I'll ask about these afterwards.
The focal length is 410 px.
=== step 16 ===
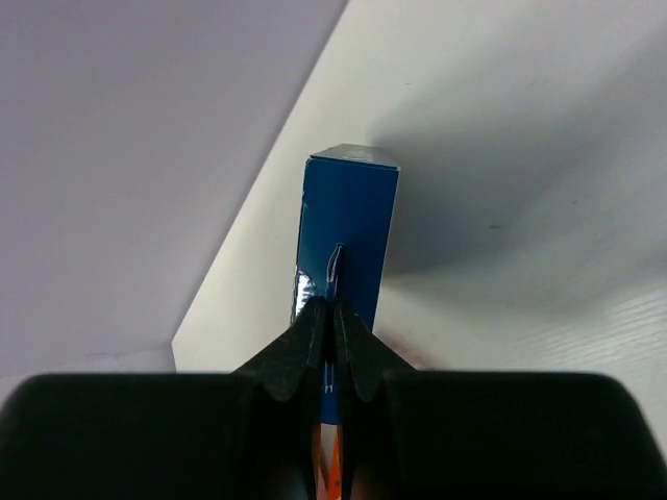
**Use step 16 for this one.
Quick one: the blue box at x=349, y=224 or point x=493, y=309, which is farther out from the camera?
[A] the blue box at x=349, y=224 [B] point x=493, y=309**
B

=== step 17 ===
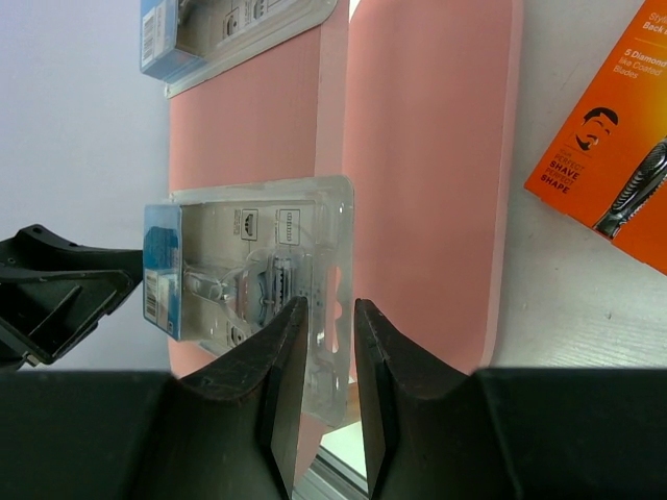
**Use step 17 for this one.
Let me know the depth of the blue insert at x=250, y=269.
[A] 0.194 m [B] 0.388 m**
A

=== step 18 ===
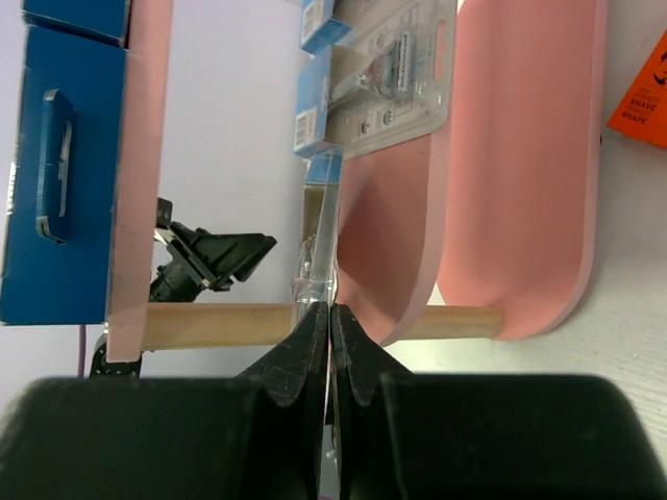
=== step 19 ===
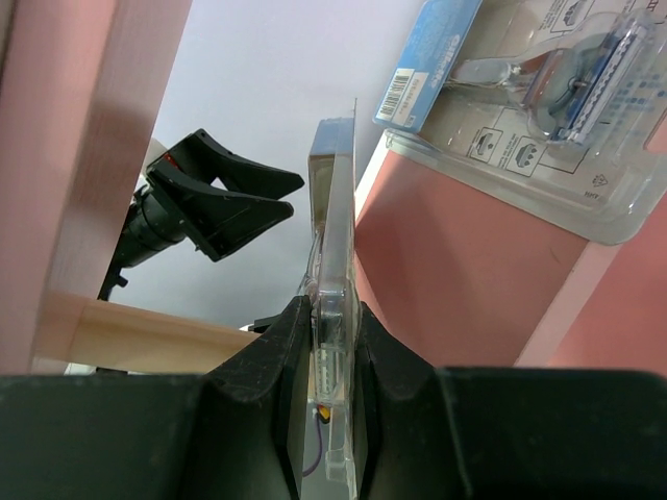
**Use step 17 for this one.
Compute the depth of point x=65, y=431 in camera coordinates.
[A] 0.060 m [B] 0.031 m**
B

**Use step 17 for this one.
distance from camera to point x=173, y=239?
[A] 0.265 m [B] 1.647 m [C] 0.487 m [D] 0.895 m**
A

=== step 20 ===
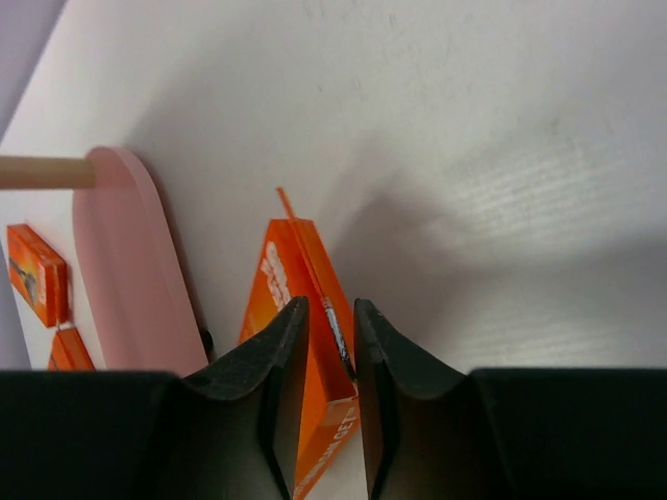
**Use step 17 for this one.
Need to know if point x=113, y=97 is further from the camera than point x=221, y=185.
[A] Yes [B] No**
A

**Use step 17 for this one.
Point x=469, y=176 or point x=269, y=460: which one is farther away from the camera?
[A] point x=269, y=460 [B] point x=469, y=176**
B

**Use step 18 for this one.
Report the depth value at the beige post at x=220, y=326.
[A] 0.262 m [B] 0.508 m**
A

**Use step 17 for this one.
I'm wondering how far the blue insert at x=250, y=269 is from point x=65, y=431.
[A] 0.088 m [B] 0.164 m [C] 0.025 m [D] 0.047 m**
B

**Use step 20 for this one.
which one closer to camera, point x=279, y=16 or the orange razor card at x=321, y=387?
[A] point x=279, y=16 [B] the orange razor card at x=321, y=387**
B

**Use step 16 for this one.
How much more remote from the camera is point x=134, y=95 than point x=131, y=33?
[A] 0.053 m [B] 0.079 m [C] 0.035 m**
A

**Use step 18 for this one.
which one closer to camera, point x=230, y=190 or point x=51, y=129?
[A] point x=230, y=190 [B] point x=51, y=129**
B

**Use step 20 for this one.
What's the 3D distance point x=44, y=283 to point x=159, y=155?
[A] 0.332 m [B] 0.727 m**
A

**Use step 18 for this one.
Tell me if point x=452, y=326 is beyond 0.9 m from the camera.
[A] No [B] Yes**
A

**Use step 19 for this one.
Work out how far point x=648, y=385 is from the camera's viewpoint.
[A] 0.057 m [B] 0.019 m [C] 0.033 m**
C

